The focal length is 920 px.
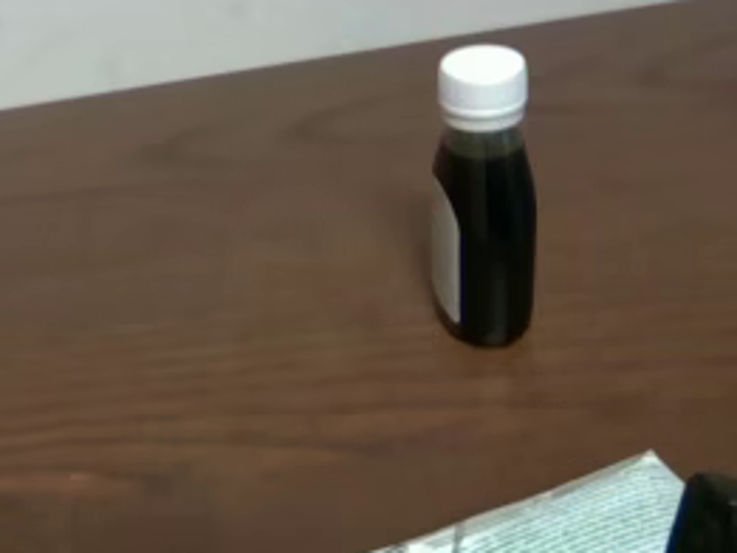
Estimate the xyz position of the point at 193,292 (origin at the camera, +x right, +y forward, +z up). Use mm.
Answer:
(-80, 412, -7)

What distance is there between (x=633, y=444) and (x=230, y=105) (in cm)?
33.0

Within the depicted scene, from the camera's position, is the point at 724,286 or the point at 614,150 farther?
the point at 614,150

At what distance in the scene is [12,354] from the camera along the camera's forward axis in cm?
38.2

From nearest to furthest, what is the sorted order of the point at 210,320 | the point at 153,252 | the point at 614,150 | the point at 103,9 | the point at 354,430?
the point at 354,430 → the point at 210,320 → the point at 153,252 → the point at 614,150 → the point at 103,9

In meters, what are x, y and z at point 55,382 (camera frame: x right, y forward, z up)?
(-0.130, 0.368, -0.044)

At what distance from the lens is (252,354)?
0.377 m

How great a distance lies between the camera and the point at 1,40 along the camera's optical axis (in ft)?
1.820

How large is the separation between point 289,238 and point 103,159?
0.484ft

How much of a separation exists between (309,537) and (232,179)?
237 mm

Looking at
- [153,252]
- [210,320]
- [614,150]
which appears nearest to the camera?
[210,320]

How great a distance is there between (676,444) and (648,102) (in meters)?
0.252

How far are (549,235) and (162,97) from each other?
0.278 metres

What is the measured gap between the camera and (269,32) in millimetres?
589

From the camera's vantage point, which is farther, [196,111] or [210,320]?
[196,111]

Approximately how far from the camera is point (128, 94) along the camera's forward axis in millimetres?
590

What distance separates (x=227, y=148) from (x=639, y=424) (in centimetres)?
27.7

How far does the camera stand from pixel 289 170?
49.3cm

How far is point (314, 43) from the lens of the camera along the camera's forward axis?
601 mm

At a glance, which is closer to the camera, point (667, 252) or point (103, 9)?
point (667, 252)

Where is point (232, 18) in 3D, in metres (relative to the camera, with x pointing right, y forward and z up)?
(-0.088, 0.578, 0.167)

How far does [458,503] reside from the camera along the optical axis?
31.5cm

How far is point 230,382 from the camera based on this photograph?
36.5cm
